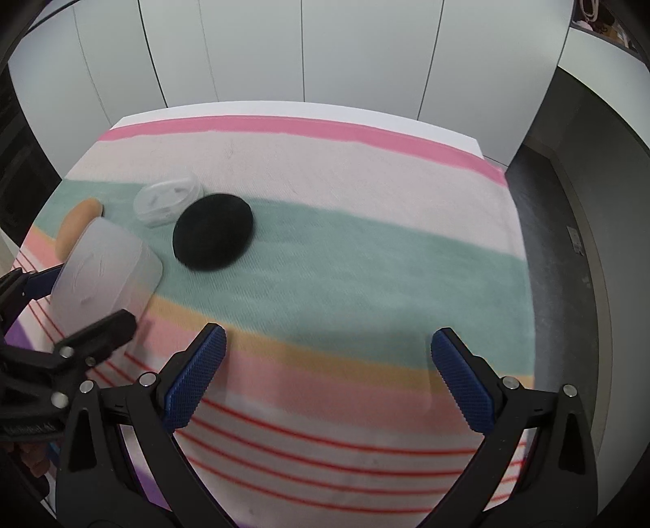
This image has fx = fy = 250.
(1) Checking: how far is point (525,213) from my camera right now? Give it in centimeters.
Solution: 78.4 centimeters
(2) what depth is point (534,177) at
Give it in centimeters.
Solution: 91.8 centimeters
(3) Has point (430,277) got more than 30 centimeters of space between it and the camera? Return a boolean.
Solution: False
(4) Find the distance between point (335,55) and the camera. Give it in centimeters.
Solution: 69.8 centimeters
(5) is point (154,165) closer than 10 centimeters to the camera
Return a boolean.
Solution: False
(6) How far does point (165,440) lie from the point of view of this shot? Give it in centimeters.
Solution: 3.9 centimeters
